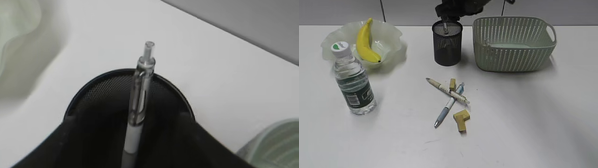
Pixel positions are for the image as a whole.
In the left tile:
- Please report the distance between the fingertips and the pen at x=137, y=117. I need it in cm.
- 3.6 centimeters
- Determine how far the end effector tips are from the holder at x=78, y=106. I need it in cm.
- 6.6 centimeters
